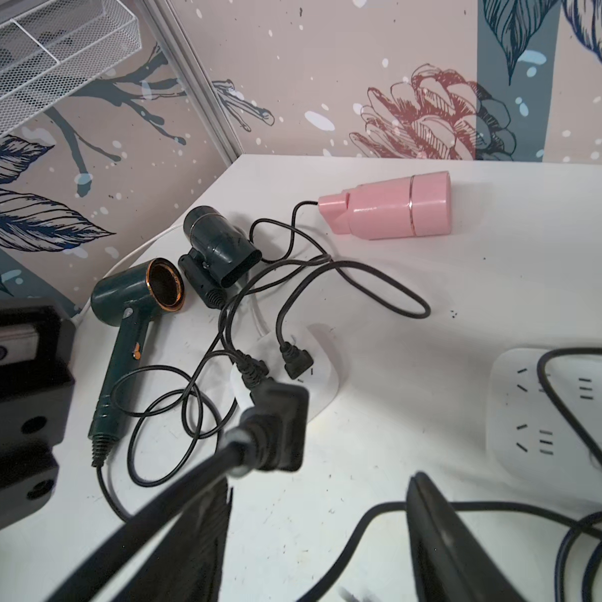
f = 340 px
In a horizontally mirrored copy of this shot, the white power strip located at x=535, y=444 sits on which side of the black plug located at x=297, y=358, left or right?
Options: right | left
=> left
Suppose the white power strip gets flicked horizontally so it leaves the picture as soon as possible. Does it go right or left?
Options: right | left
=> right
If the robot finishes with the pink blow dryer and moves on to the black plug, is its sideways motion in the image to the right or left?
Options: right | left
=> left
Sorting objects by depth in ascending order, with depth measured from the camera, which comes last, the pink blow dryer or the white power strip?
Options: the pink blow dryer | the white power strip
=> the pink blow dryer
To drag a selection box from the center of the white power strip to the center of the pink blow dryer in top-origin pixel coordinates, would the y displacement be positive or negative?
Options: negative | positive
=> negative
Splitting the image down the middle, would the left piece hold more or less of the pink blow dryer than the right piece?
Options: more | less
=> less
